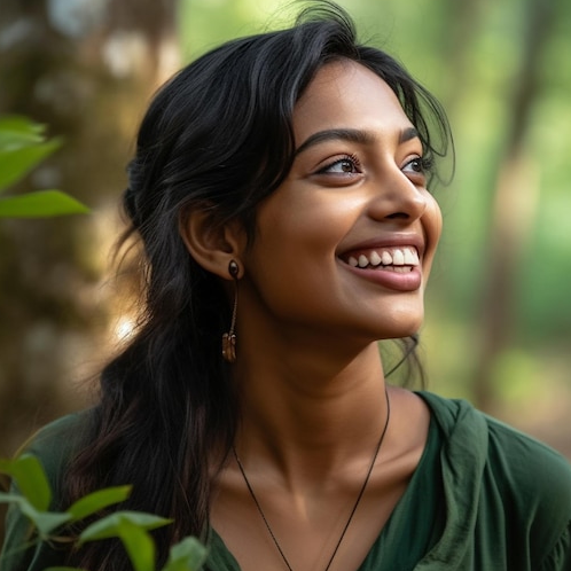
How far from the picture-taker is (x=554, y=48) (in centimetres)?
1146

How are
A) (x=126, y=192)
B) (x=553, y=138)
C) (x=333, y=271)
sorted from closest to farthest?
1. (x=333, y=271)
2. (x=126, y=192)
3. (x=553, y=138)

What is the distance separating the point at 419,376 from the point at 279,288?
32.0 inches

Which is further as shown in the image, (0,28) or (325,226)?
(0,28)

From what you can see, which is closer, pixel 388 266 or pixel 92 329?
pixel 388 266

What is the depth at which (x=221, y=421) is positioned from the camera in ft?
8.07

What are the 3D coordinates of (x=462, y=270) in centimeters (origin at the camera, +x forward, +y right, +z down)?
(1951, 302, -26)

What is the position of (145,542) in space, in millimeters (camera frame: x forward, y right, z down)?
(1104, -135, 248)

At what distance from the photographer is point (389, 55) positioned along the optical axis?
2.52 m

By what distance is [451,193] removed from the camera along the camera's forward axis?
3.70 m

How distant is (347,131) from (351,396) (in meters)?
0.54

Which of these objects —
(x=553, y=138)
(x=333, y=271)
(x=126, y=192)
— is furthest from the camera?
(x=553, y=138)

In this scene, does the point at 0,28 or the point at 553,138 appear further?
the point at 553,138

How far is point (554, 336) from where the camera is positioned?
55.4 ft

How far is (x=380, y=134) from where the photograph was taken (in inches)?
90.0

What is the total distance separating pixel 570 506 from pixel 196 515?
0.76 meters

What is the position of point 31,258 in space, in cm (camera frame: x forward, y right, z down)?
(292, -64, -7)

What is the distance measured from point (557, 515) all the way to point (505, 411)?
10792 millimetres

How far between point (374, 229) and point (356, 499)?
1.89 feet

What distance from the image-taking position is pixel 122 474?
7.69 feet

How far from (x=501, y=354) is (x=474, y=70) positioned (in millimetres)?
3528

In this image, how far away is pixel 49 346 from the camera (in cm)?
291

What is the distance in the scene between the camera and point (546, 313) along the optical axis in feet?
58.3
